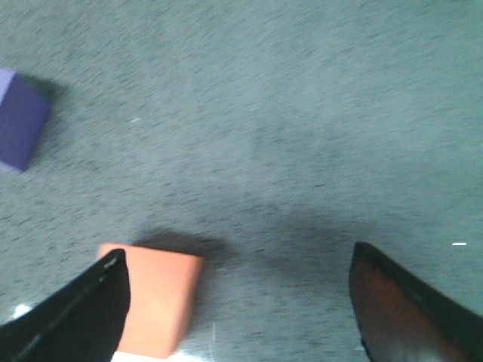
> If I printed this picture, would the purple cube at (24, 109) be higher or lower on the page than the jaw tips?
Higher
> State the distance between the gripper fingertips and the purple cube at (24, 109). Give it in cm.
24.2 centimeters
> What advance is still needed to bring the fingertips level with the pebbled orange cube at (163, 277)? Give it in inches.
3.7 inches
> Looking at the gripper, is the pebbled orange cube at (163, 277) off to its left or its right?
Left
